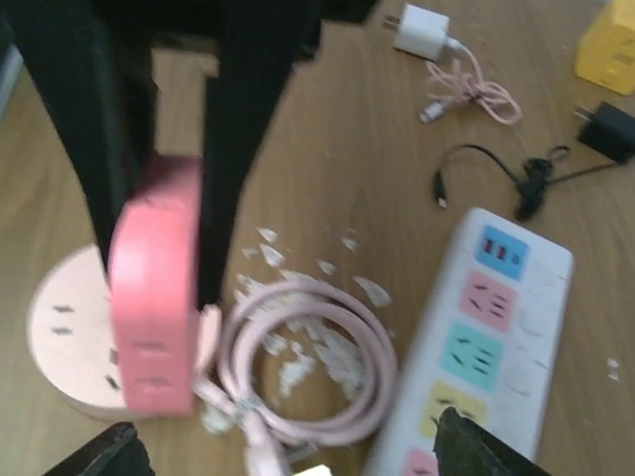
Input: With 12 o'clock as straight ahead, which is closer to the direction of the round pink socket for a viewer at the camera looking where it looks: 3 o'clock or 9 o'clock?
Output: 9 o'clock
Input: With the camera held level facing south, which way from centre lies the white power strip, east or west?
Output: west
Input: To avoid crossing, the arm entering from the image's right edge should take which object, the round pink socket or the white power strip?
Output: the white power strip
